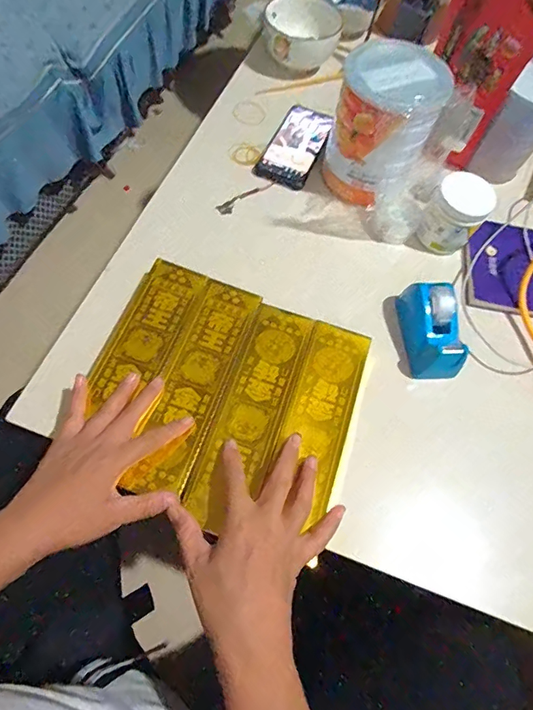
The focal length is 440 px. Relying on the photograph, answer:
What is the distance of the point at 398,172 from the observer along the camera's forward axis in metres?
0.600

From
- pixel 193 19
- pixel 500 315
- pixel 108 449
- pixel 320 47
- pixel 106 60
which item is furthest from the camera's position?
pixel 193 19

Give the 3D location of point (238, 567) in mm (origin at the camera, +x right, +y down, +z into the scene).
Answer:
(-22, 167, 346)

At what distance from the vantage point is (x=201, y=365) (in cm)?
47.8

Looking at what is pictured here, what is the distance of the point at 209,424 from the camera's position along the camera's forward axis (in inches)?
17.66

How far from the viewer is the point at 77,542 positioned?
1.213ft

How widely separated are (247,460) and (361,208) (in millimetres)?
421

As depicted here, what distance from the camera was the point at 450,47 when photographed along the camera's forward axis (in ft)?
2.004

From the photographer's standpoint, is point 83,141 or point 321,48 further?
point 83,141

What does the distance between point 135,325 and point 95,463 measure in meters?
0.164

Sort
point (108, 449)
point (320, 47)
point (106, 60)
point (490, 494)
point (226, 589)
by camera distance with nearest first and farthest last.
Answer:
point (226, 589) < point (108, 449) < point (490, 494) < point (320, 47) < point (106, 60)

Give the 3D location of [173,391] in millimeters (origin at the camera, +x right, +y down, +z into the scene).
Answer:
(-97, 39, 460)

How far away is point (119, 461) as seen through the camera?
0.393m

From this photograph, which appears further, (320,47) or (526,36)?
(320,47)

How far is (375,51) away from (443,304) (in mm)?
319

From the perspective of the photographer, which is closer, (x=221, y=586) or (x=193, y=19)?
(x=221, y=586)

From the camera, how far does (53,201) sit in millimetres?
1087

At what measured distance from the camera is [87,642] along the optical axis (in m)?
0.442

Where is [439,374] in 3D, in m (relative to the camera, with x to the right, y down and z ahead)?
(0.204, 0.024, 0.519)

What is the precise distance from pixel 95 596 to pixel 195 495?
18.3cm

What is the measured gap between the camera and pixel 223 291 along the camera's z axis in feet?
1.695

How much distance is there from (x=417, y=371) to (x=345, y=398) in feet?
0.354

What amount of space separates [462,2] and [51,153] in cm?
85.4
